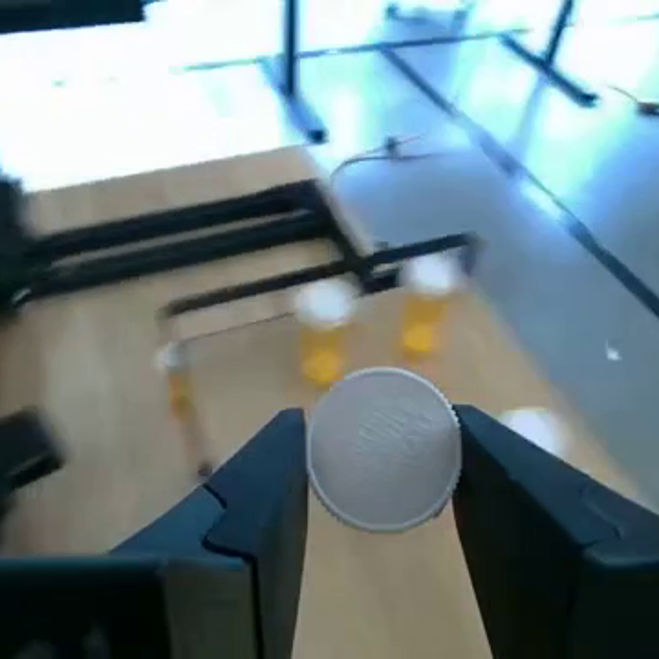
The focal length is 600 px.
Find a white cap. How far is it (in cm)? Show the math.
Pixel: (324, 301)
Edges: (293, 304), (354, 304)
Apparent span = 354 − 293 = 61 px
Actual span ≈ 3.1 cm
Distance = focal length × actual span / apparent span = 600 × 3.1 / 61 = 30.5 cm
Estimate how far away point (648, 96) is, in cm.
275.6
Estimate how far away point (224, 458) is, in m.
0.301
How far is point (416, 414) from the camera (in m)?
0.095
